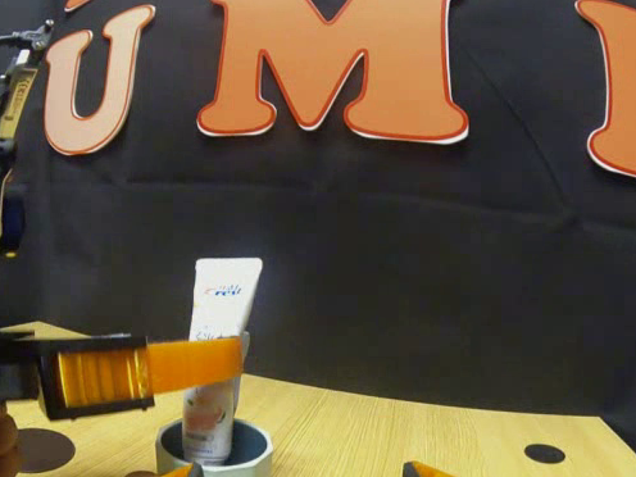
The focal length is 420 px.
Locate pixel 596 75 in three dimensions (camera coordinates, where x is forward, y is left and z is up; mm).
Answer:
(357, -320, 230)

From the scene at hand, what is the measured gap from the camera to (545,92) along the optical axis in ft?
1.254

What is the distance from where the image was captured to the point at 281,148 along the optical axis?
1.570 feet

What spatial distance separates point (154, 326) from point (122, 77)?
0.439 metres

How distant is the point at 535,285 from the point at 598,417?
0.263 metres

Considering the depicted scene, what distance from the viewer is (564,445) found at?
364mm

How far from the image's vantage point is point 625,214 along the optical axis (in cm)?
37.7

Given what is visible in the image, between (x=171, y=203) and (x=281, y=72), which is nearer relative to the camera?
(x=281, y=72)

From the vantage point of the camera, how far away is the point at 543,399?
1.478 ft

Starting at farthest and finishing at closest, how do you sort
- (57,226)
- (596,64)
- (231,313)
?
(57,226) > (596,64) > (231,313)

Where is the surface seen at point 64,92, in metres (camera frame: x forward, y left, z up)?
(0.557, 0.416, 0.298)

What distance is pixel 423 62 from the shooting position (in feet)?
1.351

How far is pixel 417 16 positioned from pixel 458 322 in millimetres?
416

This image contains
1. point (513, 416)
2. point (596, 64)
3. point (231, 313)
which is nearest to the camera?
point (231, 313)

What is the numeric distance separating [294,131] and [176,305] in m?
0.326

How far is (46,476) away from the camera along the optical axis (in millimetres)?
235

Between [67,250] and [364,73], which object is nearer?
[364,73]

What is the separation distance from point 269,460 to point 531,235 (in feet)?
1.231

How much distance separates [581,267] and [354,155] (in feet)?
0.988

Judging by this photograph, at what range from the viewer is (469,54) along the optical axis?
1.303ft

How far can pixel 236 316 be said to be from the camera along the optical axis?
21.4 centimetres

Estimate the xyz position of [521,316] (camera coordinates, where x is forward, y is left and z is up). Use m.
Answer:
(0.439, -0.244, -0.097)
